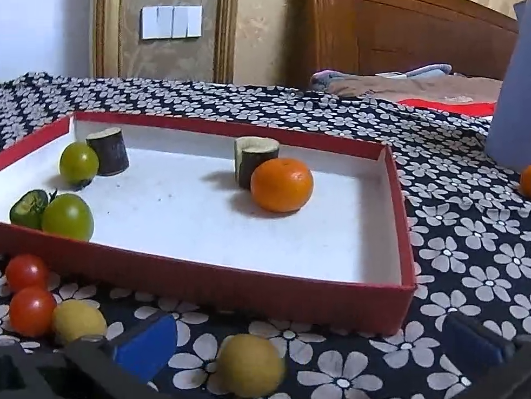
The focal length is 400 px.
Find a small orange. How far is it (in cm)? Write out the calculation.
Position in the image: (280, 187)
Endpoints: (250, 185), (313, 185)
Span in the image = 313 − 250 = 63 px
Real span ≈ 4.5 cm
Depth = focal length × real span ÷ span in the image = 400 × 4.5 ÷ 63 = 28.6 cm
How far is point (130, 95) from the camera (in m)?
0.553
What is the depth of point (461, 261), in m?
0.263
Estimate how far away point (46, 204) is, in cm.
22.1
